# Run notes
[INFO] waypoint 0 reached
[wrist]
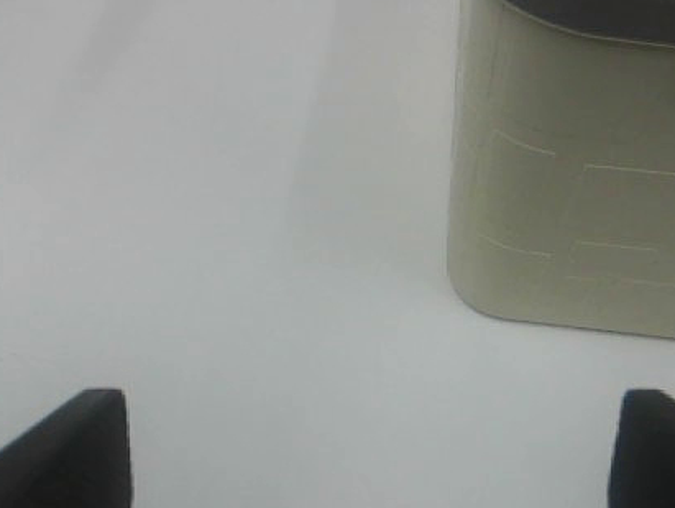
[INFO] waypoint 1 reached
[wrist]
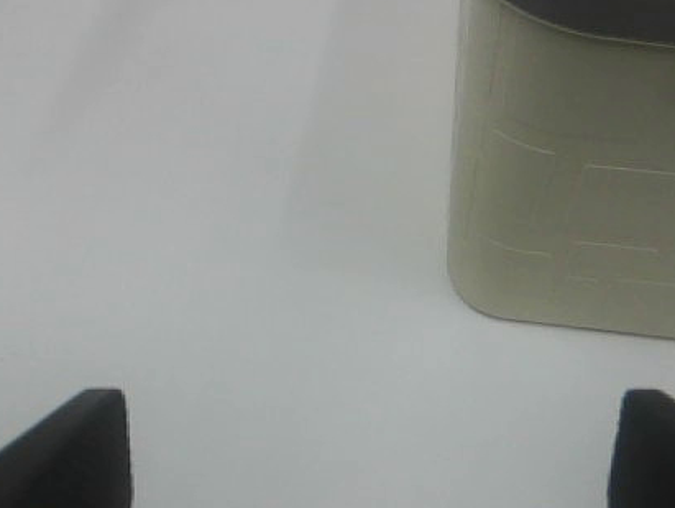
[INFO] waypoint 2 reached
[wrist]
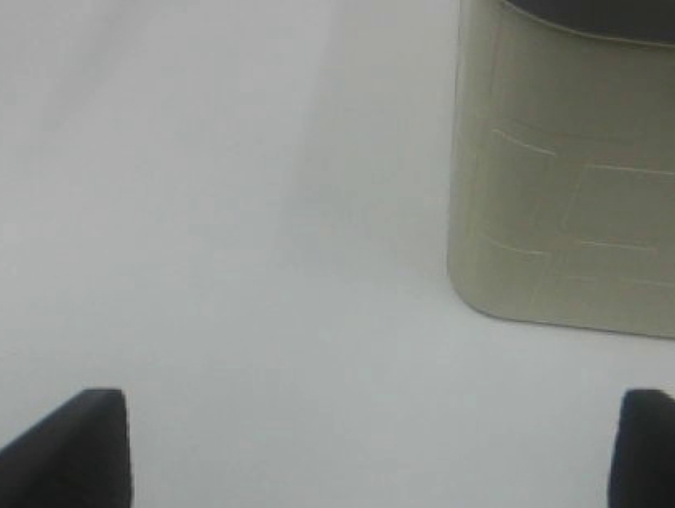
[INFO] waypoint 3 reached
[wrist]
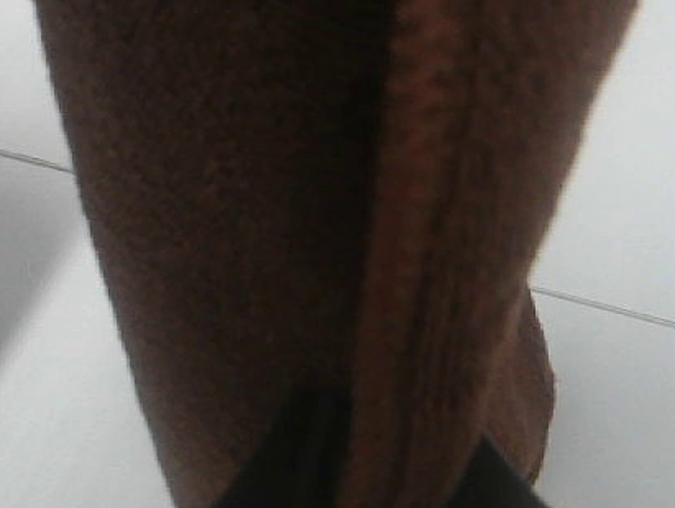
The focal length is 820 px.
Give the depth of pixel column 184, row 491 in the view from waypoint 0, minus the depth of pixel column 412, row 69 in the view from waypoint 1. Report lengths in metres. -0.181
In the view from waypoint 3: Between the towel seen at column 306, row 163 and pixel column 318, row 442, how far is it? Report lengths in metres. 0.034
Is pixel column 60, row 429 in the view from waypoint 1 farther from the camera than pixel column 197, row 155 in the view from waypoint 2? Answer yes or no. No
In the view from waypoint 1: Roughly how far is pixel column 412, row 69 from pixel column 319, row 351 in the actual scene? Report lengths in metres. 0.229
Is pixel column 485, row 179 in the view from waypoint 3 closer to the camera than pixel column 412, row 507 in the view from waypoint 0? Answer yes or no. Yes
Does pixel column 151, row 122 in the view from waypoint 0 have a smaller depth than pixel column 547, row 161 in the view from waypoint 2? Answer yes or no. No
